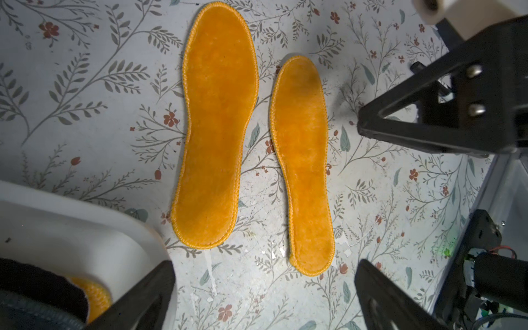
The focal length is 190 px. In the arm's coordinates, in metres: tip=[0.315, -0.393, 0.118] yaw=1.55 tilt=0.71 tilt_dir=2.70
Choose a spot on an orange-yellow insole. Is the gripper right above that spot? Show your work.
Orange-yellow insole: at (297, 111)
Where the gripper would land: (231, 235)
Offset right in the picture ≈ 0.073 m
Offset up in the picture ≈ 0.130 m
Picture right, in the arm's axes = (cos(yaw), sin(yaw)) = (cos(1.55), sin(1.55)) = (0.021, 1.000)
Picture up, in the arm's axes = (-sin(yaw), cos(yaw)) = (-1.000, 0.021)
Move = offset right × picture right + offset up × picture up = 0.073 × (0.021, 1.000) + 0.130 × (-1.000, 0.021) = (-0.128, 0.076) m
Target = tip + move = (0.315, -0.393) + (-0.128, 0.076) = (0.187, -0.317) m
Distance to move = √((-0.128)² + 0.076²) = 0.149 m
Lined up (within 0.02 m)? 0.149 ≥ 0.02, so no
